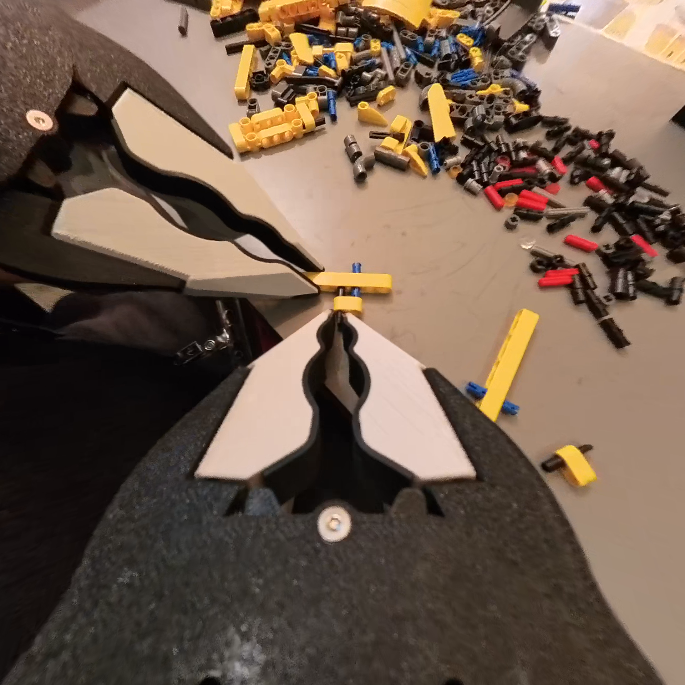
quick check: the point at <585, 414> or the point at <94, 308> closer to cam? The point at <585, 414>
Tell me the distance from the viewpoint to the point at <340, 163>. 7.6 in
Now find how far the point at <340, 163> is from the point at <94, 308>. 10.5 in
